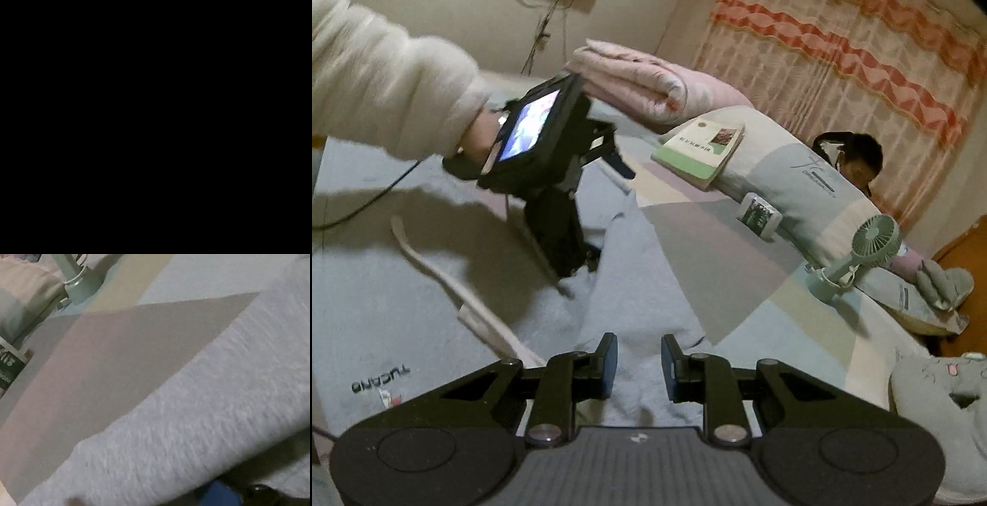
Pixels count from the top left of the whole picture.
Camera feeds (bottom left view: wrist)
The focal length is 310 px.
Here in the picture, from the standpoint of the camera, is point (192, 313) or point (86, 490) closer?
point (86, 490)

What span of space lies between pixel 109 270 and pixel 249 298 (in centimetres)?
33.6

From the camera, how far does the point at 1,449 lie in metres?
0.332

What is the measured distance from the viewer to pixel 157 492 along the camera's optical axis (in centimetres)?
12.7

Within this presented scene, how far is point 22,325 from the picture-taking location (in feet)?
1.750

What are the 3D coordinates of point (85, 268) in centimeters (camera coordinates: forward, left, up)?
(47.2, 10.9, 18.5)

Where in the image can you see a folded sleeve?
[240,382]

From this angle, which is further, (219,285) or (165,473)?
(219,285)

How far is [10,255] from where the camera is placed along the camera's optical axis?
795mm

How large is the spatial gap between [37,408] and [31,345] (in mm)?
204

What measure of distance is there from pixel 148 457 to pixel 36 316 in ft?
1.602

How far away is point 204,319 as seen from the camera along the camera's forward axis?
0.826ft

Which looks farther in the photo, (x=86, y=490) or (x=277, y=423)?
(x=86, y=490)

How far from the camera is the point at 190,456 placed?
12.0 centimetres

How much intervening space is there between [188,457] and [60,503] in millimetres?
84

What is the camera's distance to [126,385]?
0.260 metres

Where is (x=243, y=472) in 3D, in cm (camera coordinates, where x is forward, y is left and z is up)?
(13.6, -4.3, -4.2)

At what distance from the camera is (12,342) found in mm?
536
